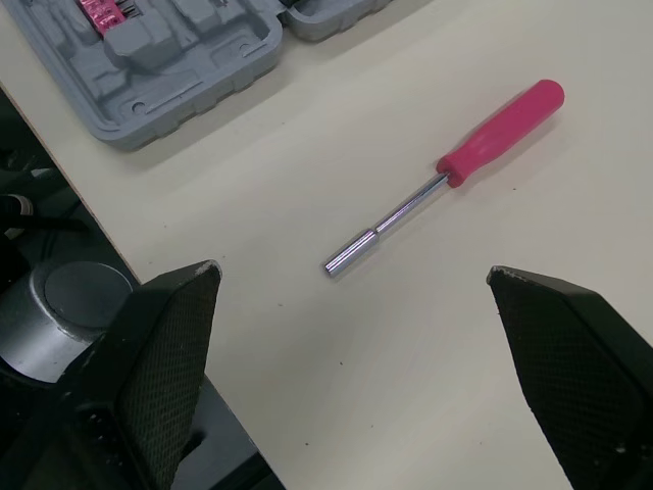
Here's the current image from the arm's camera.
(1) Please report the distance between the lens and the surface at (323, 96). Report lengths in mm. No need to be exact. Leave out the unit.
Solution: 237
(2) what is distance of the screwdriver at pixel (448, 168) to the camera
Report lengths in mm. No need to be exact. Leave out the unit.
Solution: 222
(3) Check the photo: how much farther is the surface at (483, 203) than the surface at (555, 436), in mm? No need to be exact. Leave out the unit.
Solution: 155
(4) Does the surface at (440, 95) or the surface at (373, 377) sit farther from the camera?
Solution: surface at (440, 95)
(5) Next, the distance between the surface at (483, 203) and the screwdriver at pixel (448, 168). Report lengths in mm. No need to be exact. Leave out the unit.
Solution: 30
(6) Which lies at a shorter distance from the camera: the surface at (584, 401) or the surface at (208, 27)?
Solution: surface at (584, 401)
(7) how far away is the surface at (373, 377) from the surface at (555, 436)
Report lengths in mm. No need to be exact. Leave out the unit.
Solution: 137
